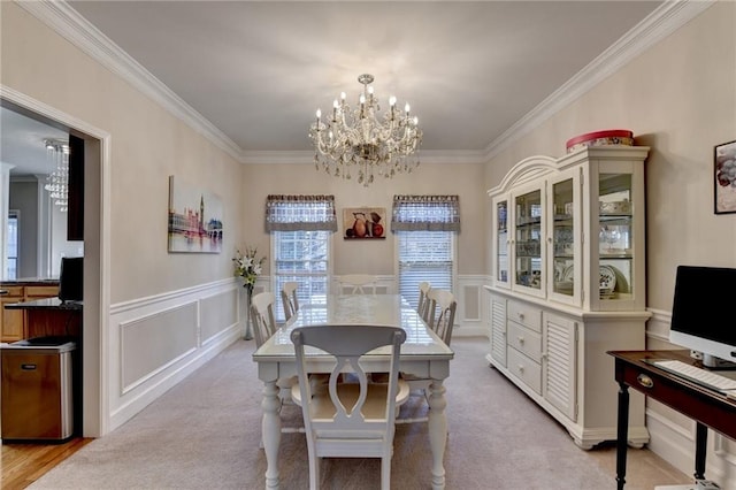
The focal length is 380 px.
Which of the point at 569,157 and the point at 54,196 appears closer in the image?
the point at 569,157

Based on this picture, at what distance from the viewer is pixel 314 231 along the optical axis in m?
5.50

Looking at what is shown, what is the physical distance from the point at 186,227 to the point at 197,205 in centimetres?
34

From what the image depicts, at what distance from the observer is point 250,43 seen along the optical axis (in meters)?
2.57

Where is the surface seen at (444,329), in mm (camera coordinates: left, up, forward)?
(-517, -571, 2545)

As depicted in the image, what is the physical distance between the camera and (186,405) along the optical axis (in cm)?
309

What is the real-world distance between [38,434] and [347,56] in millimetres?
3339

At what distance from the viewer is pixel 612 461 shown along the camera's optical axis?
2275 mm

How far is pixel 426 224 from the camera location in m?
5.45

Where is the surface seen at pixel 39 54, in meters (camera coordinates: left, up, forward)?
(1.86, 1.08, 2.13)

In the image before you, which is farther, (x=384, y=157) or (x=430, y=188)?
(x=430, y=188)

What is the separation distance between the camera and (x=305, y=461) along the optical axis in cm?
225

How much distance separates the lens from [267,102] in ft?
12.0

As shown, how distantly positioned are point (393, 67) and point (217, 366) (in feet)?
11.3

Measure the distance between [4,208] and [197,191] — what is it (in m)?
4.41

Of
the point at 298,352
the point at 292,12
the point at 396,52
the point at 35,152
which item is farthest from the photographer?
the point at 35,152

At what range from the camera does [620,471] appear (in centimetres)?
191

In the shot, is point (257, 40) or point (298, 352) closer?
point (298, 352)

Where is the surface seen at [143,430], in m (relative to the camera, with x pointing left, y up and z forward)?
(1.60, -1.32, 2.68)

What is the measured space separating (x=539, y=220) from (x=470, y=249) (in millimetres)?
2416

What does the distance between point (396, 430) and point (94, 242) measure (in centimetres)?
246

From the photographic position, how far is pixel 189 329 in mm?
3869

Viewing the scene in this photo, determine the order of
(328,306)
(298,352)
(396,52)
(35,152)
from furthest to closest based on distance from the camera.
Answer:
(35,152) → (328,306) → (396,52) → (298,352)
